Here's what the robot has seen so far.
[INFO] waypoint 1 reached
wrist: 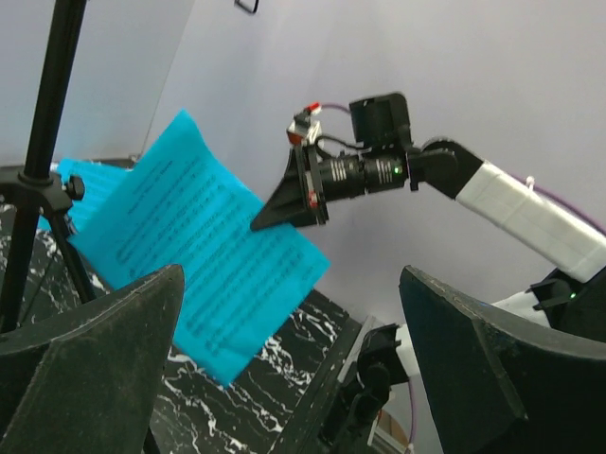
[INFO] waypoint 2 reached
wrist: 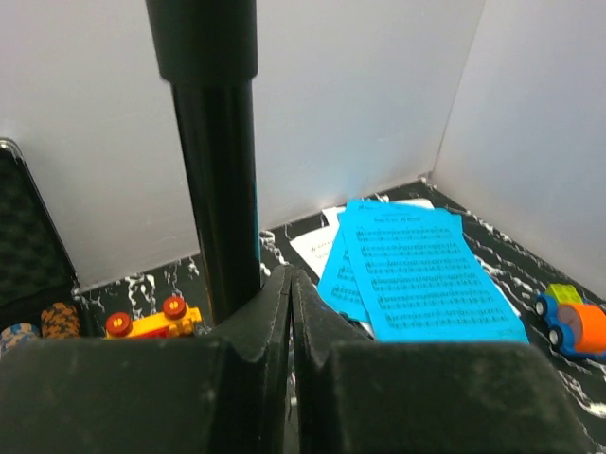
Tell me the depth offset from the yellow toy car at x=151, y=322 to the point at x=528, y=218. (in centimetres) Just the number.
20.2
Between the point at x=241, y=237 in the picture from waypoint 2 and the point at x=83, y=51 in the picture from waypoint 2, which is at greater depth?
point at x=83, y=51 in the picture from waypoint 2
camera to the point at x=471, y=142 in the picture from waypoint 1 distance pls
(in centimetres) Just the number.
68.7
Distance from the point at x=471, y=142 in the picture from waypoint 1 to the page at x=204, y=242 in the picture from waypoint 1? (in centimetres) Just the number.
52.9
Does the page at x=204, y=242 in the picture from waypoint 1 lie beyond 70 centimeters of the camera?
No
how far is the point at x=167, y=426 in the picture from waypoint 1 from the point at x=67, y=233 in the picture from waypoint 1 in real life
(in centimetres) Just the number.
26.0
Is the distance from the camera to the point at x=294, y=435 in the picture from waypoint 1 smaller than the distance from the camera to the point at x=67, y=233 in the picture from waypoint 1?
No
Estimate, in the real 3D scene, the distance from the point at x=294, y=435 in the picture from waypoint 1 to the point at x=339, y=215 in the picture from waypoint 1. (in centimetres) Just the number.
46.0
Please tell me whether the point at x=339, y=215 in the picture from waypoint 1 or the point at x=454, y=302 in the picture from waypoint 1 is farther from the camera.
point at x=339, y=215 in the picture from waypoint 1
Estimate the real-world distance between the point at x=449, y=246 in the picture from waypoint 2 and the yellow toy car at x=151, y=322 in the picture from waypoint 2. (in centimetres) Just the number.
47.8
